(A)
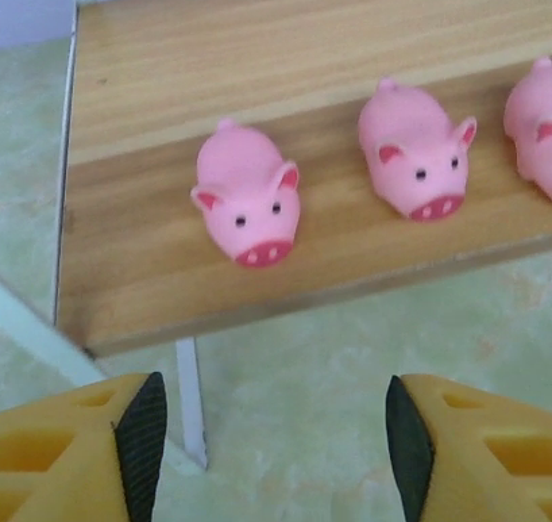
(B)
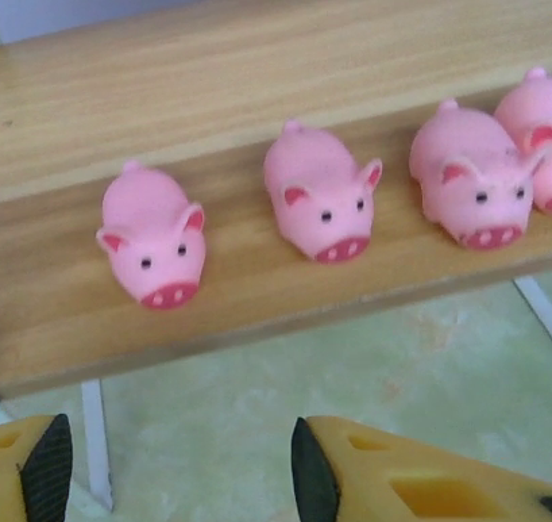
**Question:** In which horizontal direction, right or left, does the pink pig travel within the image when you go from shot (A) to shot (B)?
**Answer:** left

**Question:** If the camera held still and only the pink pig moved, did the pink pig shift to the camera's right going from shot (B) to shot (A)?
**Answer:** yes

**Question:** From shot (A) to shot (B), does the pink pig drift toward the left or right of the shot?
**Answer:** left

